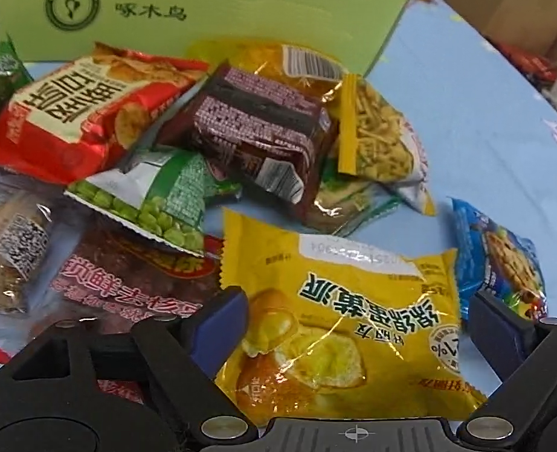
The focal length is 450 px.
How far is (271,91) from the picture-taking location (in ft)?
0.709

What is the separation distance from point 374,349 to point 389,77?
28.0 cm

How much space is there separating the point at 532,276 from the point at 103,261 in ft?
0.707

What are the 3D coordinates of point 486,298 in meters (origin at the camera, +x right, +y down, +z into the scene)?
(0.061, 0.023, 0.124)

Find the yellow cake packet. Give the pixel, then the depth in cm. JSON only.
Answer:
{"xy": [347, 314], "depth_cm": 16.0}

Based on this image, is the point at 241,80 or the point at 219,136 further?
the point at 241,80

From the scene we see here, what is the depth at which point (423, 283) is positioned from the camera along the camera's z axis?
0.182m

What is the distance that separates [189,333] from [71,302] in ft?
0.193

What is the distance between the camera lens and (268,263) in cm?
16.9

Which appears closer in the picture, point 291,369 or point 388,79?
point 291,369

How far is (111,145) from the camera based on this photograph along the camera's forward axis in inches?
7.46

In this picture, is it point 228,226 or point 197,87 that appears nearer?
point 228,226

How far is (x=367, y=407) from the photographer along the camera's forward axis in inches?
5.77

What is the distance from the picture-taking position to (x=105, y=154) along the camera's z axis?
0.184 meters

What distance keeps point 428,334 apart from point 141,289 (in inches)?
4.26

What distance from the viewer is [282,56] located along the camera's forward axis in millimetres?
254

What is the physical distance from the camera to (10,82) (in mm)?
197

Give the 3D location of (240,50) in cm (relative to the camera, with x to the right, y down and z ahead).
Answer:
(-2.5, -10.5, 25.7)
